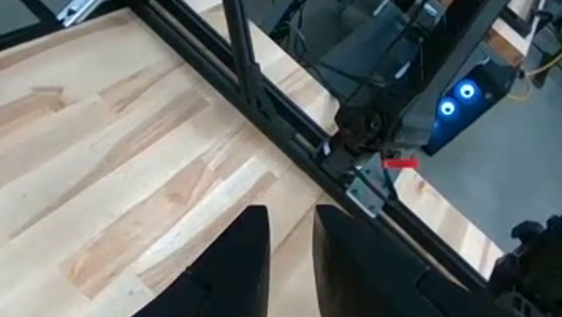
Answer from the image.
which of point (x=558, y=146) and point (x=110, y=32) does the camera see from farther away Answer: point (x=558, y=146)
Distance of point (x=296, y=48) from camera < 50 in? Write 1 for yes and 0 for no. Answer: 0
Estimate how far point (x=296, y=48) lies from point (x=75, y=118) in the physical scene. Answer: roughly 59.9 in
Report the point-to-point distance between point (x=37, y=235) and point (x=224, y=297). Answer: roughly 17.6 in
What's the distance from my viewpoint to point (x=37, y=235)? Answer: roughly 18.0 in
